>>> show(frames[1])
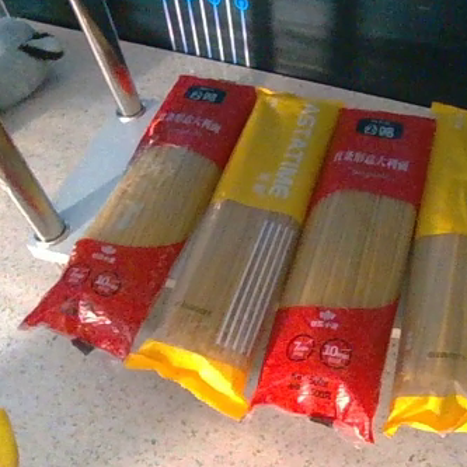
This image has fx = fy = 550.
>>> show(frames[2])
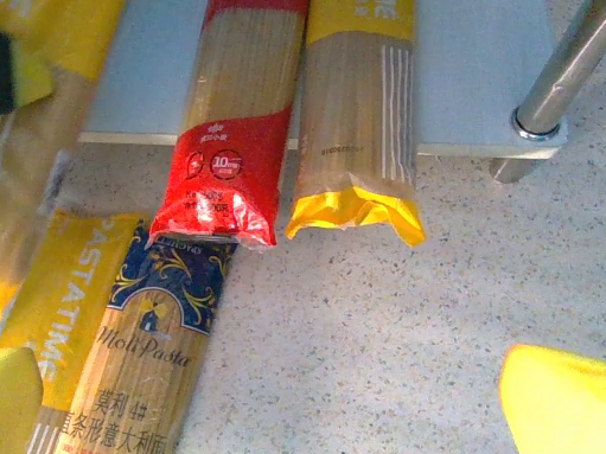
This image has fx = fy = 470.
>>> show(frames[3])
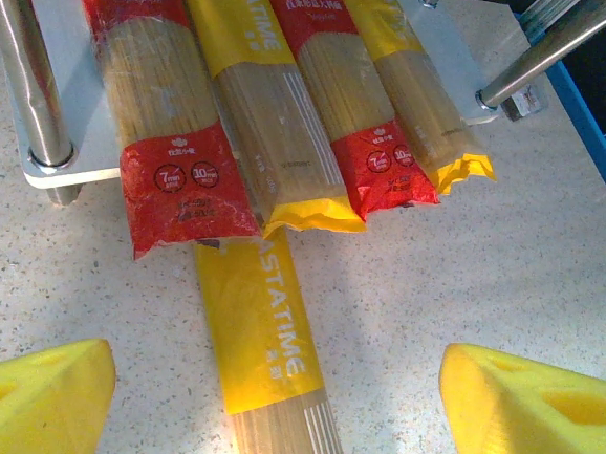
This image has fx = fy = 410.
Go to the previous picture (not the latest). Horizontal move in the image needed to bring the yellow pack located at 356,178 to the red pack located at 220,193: left.
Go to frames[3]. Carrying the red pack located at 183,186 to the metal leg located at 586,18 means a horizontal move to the right in the frame.
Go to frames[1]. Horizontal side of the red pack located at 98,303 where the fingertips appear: right
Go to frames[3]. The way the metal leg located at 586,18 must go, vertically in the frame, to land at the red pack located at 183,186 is down.
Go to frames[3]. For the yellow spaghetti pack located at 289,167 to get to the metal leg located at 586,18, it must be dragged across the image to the right.
